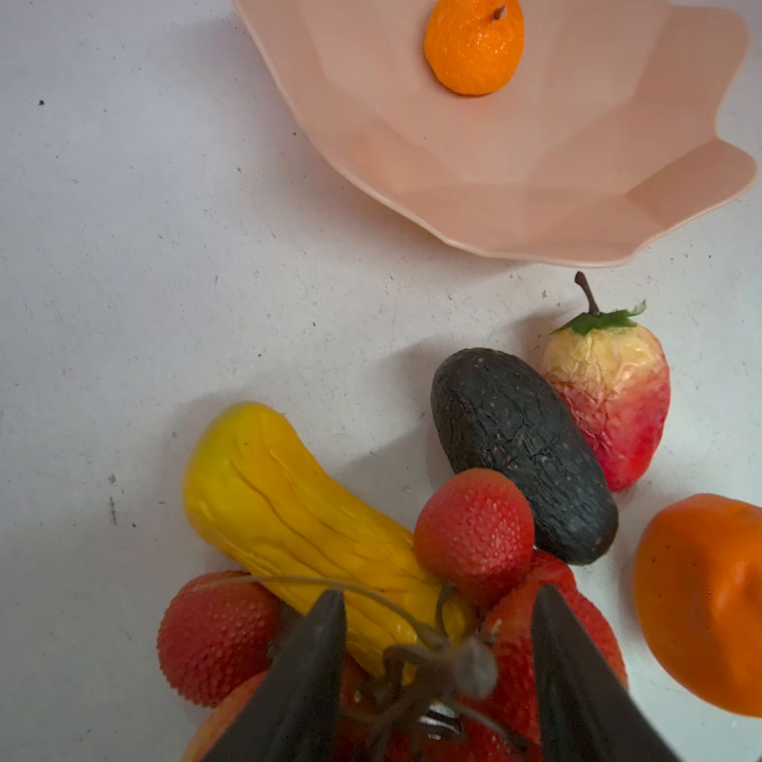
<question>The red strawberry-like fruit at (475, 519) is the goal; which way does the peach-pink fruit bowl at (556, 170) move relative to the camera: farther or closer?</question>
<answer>closer</answer>
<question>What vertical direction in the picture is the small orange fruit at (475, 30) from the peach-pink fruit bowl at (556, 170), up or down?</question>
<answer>up</answer>
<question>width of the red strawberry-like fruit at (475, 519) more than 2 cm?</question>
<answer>yes</answer>
